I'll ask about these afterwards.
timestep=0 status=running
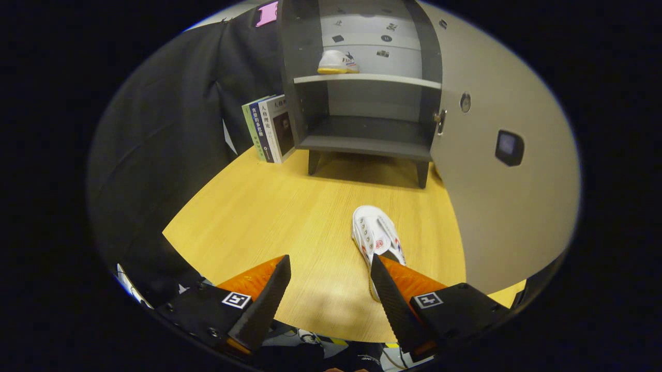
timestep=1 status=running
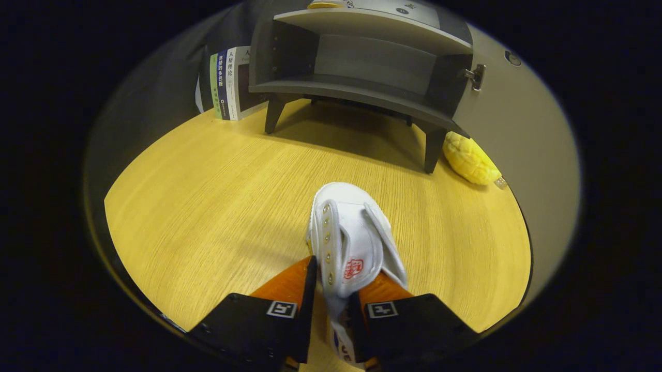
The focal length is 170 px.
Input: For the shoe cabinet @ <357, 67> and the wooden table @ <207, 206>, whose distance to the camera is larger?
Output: the shoe cabinet
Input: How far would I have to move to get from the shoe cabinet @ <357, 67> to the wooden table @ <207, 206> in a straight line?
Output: 51.1 cm
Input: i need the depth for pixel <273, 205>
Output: 20.8 cm
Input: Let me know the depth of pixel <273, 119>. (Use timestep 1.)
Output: 30.0 cm
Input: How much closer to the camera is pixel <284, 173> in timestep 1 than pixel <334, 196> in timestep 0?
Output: 19.8 cm
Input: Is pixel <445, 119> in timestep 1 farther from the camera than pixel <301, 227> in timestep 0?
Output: no
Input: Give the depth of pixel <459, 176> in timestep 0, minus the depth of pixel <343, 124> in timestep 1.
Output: -15.1 cm
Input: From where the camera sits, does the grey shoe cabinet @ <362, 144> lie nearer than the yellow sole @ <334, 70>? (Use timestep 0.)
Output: no
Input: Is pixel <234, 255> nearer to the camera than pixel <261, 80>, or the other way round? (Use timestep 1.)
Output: pixel <234, 255>
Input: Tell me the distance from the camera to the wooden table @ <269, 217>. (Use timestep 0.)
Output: 41.1 cm
